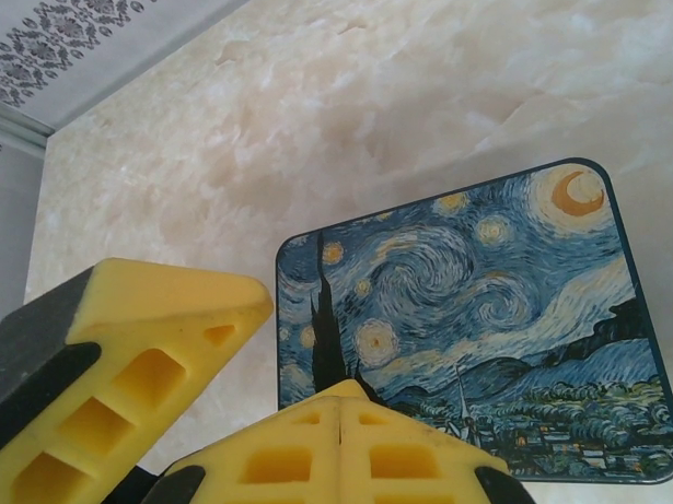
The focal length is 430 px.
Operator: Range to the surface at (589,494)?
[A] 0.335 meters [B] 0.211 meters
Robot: [B]
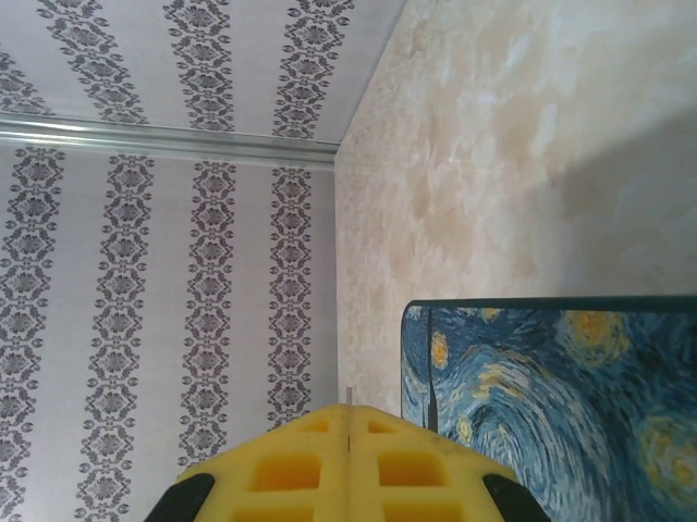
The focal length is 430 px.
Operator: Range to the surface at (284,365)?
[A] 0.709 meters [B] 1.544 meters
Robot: [A]
